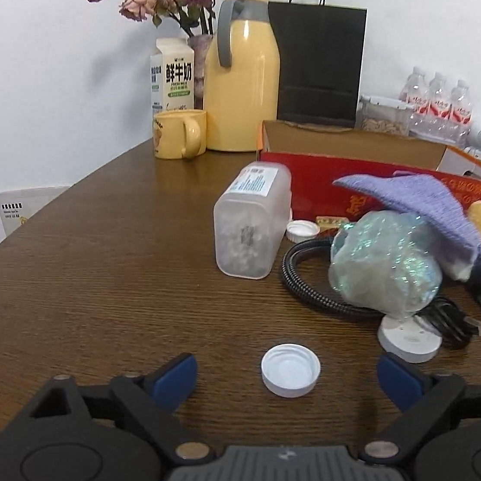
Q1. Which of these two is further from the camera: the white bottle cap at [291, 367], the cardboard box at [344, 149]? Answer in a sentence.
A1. Between the cardboard box at [344, 149] and the white bottle cap at [291, 367], the one that lies farther from the camera is the cardboard box.

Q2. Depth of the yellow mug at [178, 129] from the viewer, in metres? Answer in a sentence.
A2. From the viewpoint of this photo, the yellow mug at [178, 129] is 0.463 metres away.

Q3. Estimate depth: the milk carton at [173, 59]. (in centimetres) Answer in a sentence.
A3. The milk carton at [173, 59] lies at roughly 50.0 centimetres from the camera.

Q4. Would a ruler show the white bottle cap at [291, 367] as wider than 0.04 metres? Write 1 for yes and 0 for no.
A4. 0

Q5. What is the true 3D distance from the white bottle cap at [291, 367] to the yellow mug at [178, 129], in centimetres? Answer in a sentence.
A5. Going straight from the white bottle cap at [291, 367] to the yellow mug at [178, 129] covers 45.2 centimetres.

